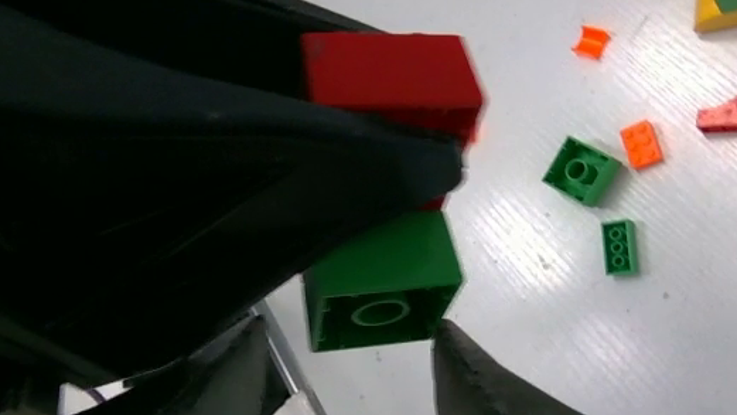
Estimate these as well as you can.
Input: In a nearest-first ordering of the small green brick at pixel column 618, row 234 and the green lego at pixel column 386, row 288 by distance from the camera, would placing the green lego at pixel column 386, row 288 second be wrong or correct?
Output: Wrong
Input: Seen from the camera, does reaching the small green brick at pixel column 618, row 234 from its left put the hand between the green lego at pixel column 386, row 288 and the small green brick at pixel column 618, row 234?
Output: Yes
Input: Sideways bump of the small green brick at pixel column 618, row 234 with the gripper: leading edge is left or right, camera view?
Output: Right
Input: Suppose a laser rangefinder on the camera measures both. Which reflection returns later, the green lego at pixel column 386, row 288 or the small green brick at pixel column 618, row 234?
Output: The small green brick
